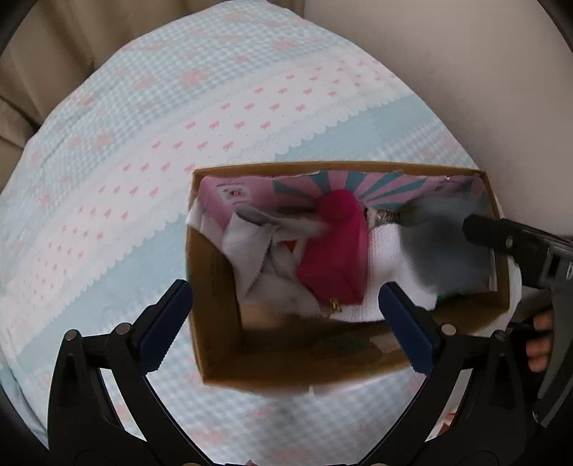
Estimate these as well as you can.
[request] Give an estimate of the distance between the surface at (226, 293) and the surface at (175, 367).
[reply] roughly 0.15 metres
[request] Calculate the distance from the surface at (354, 232) to the surface at (205, 76).
[reply] roughly 0.38 metres
[request] Which one's nearer, the surface at (363, 274) or the surface at (419, 89)?
[reply] the surface at (363, 274)
[request] does the surface at (354, 232) exceed 0.093 metres in distance from the camera
[reply] yep
[request] Let me know the depth of the surface at (226, 293).
[reply] roughly 0.21 metres
